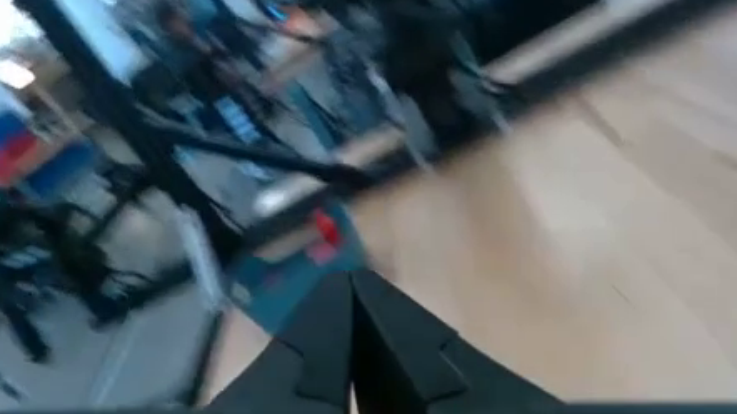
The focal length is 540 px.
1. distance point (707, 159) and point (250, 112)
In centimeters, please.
175.1
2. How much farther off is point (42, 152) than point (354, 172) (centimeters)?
285.4
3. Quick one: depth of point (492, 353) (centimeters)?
41.1
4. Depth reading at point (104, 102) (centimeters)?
65.5
